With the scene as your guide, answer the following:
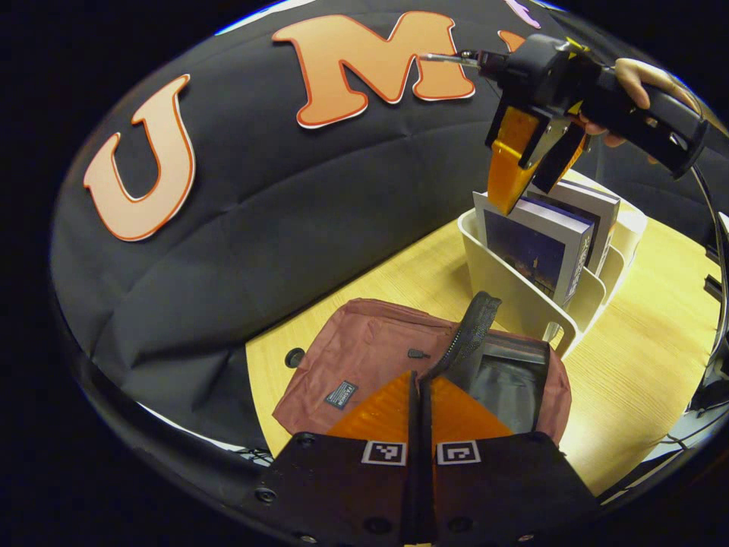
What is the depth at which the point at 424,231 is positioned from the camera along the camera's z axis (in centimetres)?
57.4

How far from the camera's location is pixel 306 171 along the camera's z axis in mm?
373

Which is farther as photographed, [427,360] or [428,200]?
[428,200]

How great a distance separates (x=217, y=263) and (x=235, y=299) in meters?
0.104

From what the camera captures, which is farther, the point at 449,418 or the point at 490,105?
the point at 490,105

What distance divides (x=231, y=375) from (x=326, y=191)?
1.927 feet

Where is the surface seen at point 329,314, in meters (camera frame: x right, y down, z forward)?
(-0.081, 0.106, 0.544)

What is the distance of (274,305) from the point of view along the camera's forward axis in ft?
1.711

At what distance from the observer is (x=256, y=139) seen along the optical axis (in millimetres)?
299

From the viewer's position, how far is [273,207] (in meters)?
0.391

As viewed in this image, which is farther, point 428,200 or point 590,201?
point 428,200

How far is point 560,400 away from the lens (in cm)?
19.5

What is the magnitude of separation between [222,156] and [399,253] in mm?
477

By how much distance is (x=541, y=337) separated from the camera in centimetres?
26.6

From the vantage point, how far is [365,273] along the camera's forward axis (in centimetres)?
60.2

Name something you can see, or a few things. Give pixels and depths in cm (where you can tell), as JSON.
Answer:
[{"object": "white bookshelf", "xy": [511, 296], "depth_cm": 29.3}, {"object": "wooden table", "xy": [640, 356]}, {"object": "maroon schoolbag", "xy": [367, 356], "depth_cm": 33.8}]

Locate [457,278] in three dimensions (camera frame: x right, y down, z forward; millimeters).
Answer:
(197, 12, 487)

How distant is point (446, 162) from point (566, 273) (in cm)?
38.6
